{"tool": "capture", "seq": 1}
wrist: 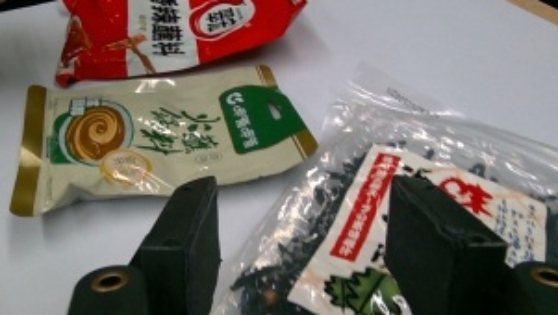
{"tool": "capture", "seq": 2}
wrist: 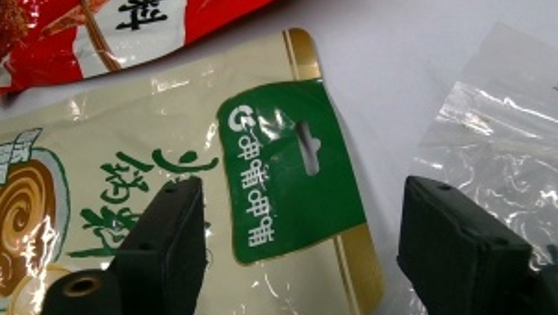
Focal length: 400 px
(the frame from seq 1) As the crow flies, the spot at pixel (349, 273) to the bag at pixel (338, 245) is 0.7 inches.
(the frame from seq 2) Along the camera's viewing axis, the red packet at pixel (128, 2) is 8.4 inches out.
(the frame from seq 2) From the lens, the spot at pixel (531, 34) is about 6.4 inches away.
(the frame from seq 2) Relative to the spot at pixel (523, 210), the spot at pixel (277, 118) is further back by 1.6 inches.
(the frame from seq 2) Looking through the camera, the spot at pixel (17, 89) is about 8.3 inches away.
